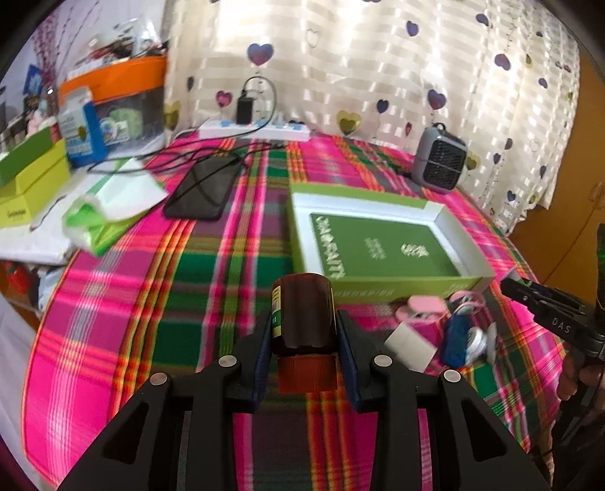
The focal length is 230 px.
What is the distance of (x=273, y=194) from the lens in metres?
0.297

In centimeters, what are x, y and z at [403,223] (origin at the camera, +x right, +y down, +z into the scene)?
(14.1, -4.6, 30.0)

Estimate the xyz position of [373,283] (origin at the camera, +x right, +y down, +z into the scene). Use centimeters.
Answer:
(5.5, 2.0, 17.2)

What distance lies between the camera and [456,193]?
1.525 feet

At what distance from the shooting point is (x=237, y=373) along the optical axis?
0.229ft

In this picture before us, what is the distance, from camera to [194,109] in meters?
0.475

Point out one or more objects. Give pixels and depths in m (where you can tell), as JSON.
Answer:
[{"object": "charger", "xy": [410, 346], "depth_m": 0.151}, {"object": "green tissue pack", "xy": [102, 212]}, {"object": "white power strip", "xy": [287, 133], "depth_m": 0.466}, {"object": "brown bottle", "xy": [304, 314], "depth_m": 0.099}, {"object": "pink case", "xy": [420, 306], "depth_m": 0.176}, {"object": "open green box", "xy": [378, 280], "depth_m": 0.171}]

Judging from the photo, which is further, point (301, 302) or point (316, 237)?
point (316, 237)

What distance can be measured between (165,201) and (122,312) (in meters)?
0.160

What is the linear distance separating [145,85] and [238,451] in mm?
569

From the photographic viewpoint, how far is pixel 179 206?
241 mm

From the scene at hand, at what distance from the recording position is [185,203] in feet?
0.808

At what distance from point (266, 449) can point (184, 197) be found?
26.9 cm

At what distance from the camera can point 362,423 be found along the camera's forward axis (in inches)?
4.87

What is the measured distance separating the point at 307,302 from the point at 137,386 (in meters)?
0.135

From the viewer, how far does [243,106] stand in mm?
423

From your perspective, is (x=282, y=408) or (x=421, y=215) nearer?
(x=282, y=408)

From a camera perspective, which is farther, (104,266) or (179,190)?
(179,190)
